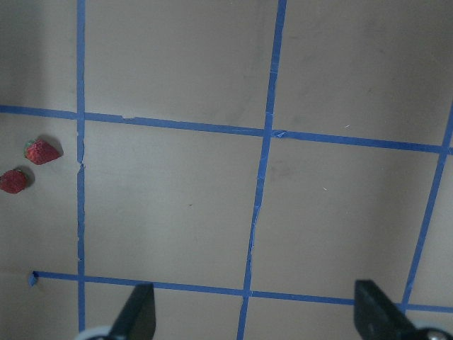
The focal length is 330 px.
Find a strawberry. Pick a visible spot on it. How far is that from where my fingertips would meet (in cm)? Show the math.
Where the fingertips would meet: at (252, 289), depth ~ 16.0 cm
Strawberry: at (39, 151), depth ~ 40.8 cm
Ahead = object depth - fingertip depth = 40.8 - 16.0 = 24.8 cm
Right of the fingertips ~ -24.6 cm
Down from the fingertips ~ -8.2 cm
Distance = sqrt(ahead**2 + right**2 + down**2) = sqrt(24.8**2 + (-24.6)**2 + (-8.2)**2) = 35.9 cm
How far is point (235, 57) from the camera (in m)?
0.405
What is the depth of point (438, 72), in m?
0.408
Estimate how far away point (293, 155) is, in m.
0.434
